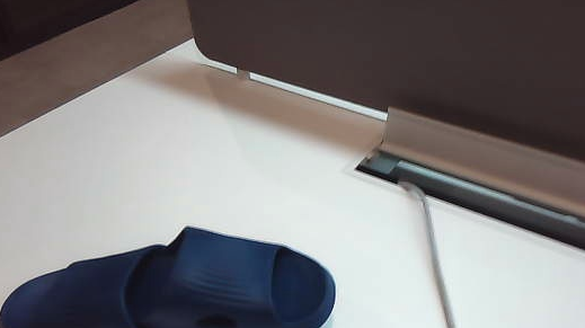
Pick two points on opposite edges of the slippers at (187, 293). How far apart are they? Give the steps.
Actual span ≈ 33.6 cm
Endpoints: (11, 293), (335, 293)
Apparent span = 335 − 11 = 324 px
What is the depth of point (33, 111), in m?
2.476
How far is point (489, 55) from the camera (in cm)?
65.2
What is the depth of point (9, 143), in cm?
79.8
